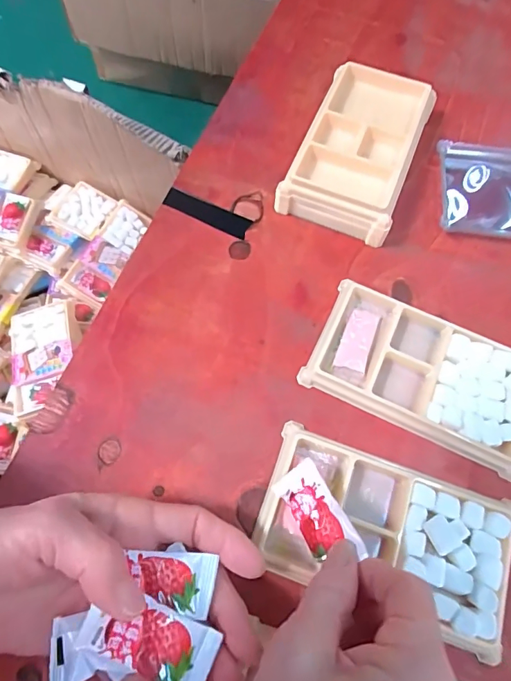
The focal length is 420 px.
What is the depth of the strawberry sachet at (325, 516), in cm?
21.5
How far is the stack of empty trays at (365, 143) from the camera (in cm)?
31.7
